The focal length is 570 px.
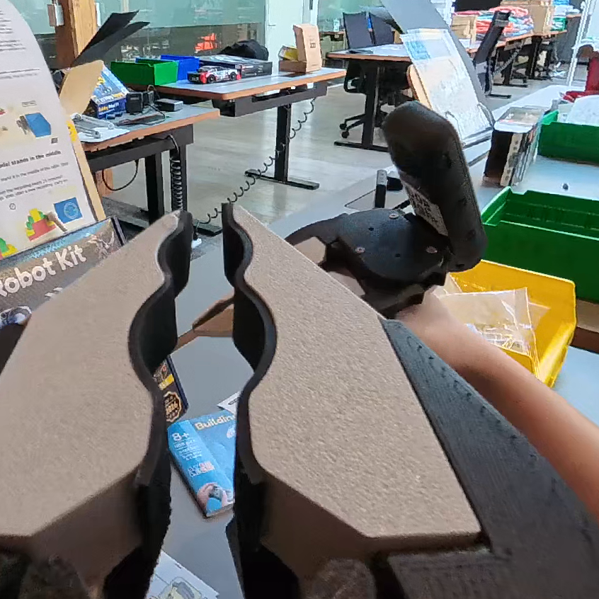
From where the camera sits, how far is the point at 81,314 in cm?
9.3

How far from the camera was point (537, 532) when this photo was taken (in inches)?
2.78

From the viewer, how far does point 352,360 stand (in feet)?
0.297

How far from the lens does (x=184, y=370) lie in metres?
0.710

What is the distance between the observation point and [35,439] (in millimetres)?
72

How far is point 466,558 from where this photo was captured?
0.222ft

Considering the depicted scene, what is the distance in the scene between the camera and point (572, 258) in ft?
3.094

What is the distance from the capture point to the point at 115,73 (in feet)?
8.816
